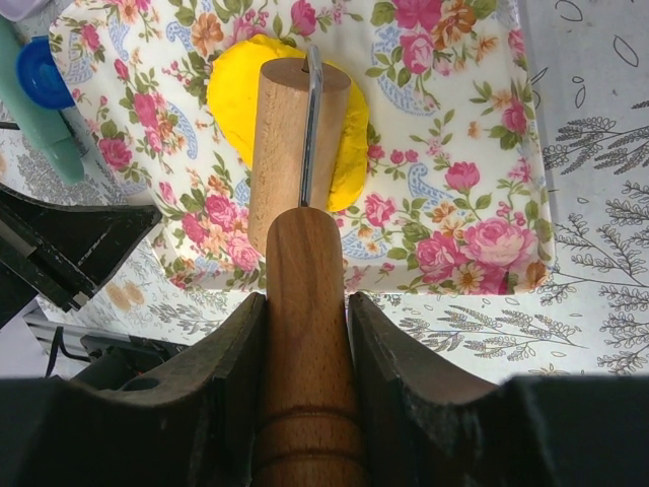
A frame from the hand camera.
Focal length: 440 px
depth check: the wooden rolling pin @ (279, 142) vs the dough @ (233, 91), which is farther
dough
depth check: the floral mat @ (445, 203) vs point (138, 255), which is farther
point (138, 255)
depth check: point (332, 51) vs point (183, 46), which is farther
point (183, 46)
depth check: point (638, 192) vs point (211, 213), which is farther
point (211, 213)
